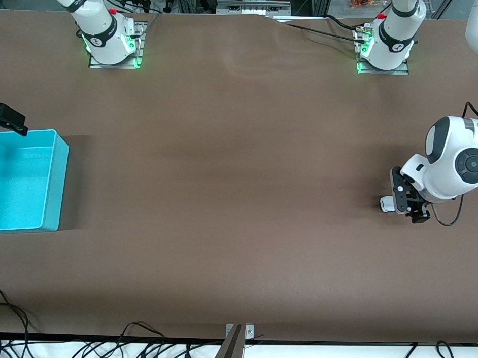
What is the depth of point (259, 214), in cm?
107.0
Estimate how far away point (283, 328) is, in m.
0.96
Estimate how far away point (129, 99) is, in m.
1.21
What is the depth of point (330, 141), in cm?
115.1
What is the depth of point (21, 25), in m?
1.31
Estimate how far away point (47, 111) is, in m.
1.19
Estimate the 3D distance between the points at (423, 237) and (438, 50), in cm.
73.9
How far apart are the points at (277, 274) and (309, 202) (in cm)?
25.3
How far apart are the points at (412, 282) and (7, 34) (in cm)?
172.2
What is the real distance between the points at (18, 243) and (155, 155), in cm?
50.5
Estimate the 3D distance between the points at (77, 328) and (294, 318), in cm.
63.2
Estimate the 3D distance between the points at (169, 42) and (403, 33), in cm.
83.9
